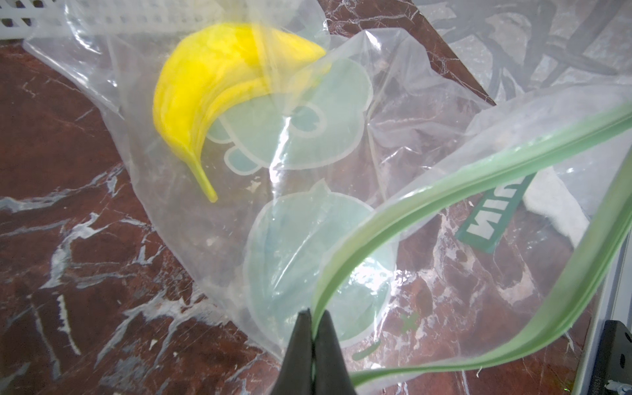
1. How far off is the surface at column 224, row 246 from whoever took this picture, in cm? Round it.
It's 16 centimeters away.
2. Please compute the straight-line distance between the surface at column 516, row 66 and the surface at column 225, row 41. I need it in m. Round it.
It's about 0.50 meters.
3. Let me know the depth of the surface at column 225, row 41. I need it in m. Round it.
About 0.14 meters from the camera.
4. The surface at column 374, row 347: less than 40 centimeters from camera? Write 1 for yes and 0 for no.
1
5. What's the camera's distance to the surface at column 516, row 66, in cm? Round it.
I'd estimate 39 centimeters.
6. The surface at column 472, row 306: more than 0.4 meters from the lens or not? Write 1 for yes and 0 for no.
0
